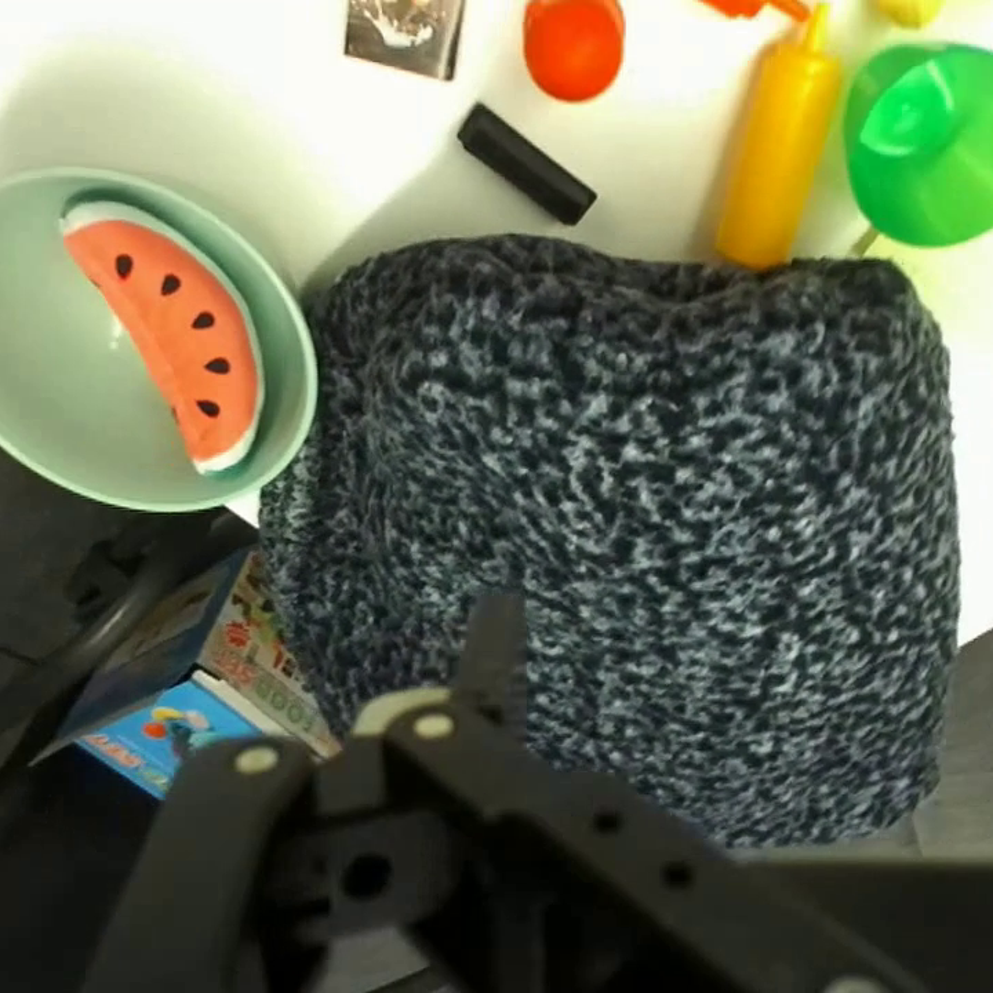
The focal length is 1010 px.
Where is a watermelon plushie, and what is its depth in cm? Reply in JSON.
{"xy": [179, 308], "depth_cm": 45.7}
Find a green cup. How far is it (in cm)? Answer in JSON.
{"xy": [945, 108], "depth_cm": 43.0}
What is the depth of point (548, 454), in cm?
36.4
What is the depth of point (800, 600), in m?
0.405
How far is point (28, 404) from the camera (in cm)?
47.4
